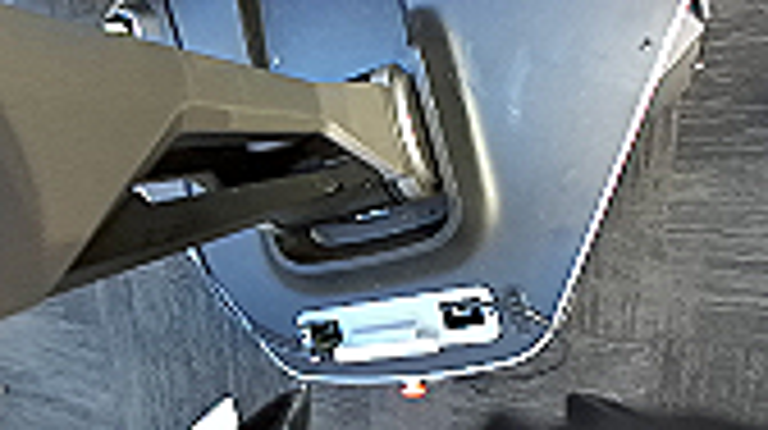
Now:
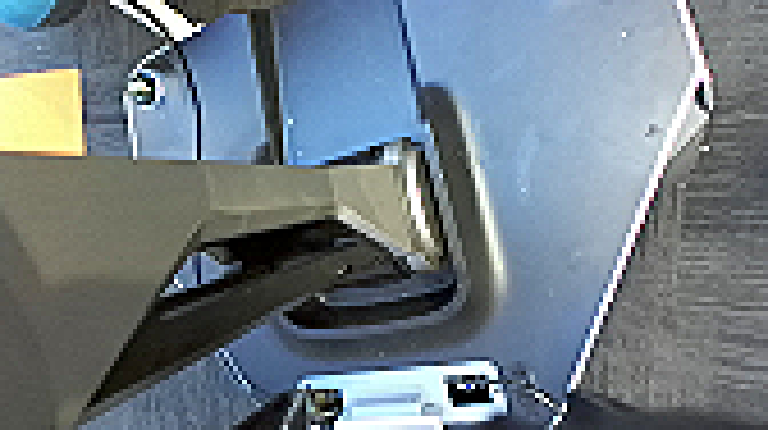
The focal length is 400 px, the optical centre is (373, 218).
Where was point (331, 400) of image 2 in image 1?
[329, 332]
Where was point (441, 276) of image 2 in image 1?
[433, 208]
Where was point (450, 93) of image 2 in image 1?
[440, 16]
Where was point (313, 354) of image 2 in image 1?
[309, 289]
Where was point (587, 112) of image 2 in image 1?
[580, 28]
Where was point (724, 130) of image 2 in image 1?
[719, 54]
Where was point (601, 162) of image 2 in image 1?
[593, 80]
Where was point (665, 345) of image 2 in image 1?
[653, 273]
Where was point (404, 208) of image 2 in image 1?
[395, 133]
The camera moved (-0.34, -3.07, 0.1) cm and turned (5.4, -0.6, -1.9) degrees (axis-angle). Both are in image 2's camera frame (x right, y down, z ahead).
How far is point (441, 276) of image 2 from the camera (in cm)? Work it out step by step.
Match in image 1: (433, 208)
Lens distortion: small
Without the rotation = (433, 208) rotated by (-5.4, 0.6, 1.9) degrees = (437, 248)
Shift in y = 248 - 276 = -28 px
Pixels from centre = 248 - 218 = 30 px
Depth = (focal length * move down - pixels from centre * move ahead) / shift = (400 * (-3.07) - 30 * 0.1) / (-28) = (-1228 - 3) / (-28) = -1231 / (-28) = 44.0 cm
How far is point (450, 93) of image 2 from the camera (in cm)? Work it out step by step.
Match in image 1: (440, 16)
Lens distortion: small
Without the rotation = (440, 16) rotated by (-5.4, 0.6, 1.9) degrees = (447, 63)
Shift in y = 63 - 93 = -30 px
Pixels from centre = 63 - 218 = -155 px
Depth = (focal length * move down - pixels from centre * move ahead) / shift = (400 * (-3.07) - (-155) * 0.1) / (-30) = (-1228 - (-15.5)) / (-30) = -1212.5 / (-30) = 40.4 cm
